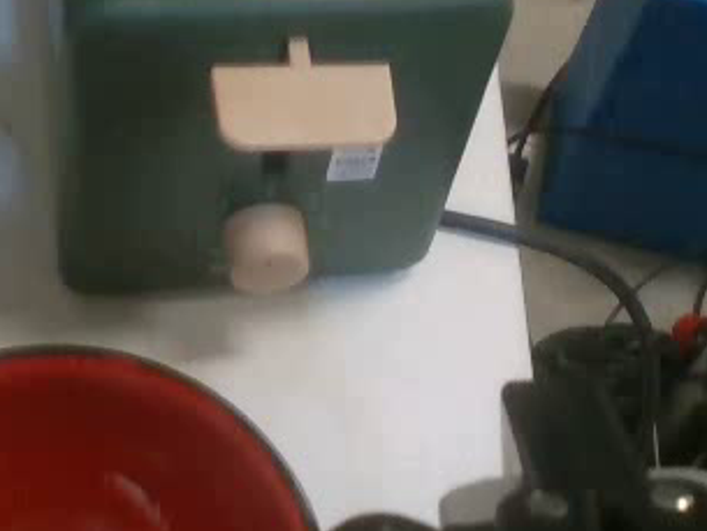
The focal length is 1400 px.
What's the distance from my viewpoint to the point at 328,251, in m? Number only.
0.499
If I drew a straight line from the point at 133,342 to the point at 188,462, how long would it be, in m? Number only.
0.081
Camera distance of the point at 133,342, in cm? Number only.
49.5
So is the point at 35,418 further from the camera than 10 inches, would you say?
yes
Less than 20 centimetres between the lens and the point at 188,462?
no
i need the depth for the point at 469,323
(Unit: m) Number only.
0.523
